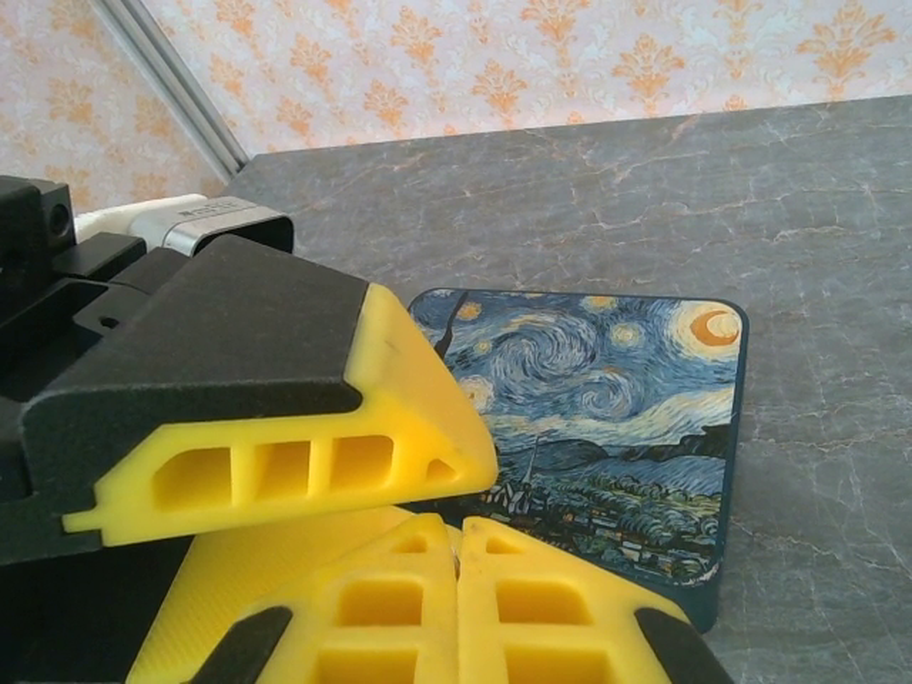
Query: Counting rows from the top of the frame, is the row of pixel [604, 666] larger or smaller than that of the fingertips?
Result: The row number is larger for pixel [604, 666].
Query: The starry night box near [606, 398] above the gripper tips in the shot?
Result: Yes.
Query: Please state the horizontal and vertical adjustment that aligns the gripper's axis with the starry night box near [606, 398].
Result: The alignment correction needed for the starry night box near [606, 398] in gripper coordinates is 6.1cm right and 5.4cm down.
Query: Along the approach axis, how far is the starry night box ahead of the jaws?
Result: The approach depth from the fingertips to the starry night box is about 13.3cm.
